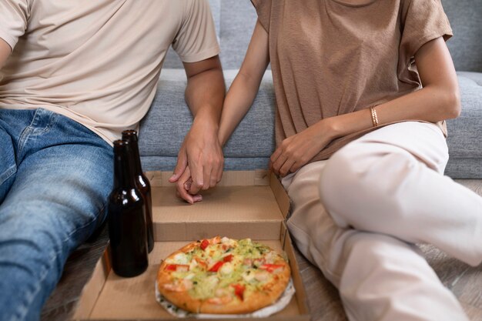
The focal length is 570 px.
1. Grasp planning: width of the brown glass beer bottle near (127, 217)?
5.7 cm
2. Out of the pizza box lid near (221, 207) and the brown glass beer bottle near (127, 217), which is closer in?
the brown glass beer bottle
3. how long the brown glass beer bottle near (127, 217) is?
21.6 cm
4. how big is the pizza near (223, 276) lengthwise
21.1 cm
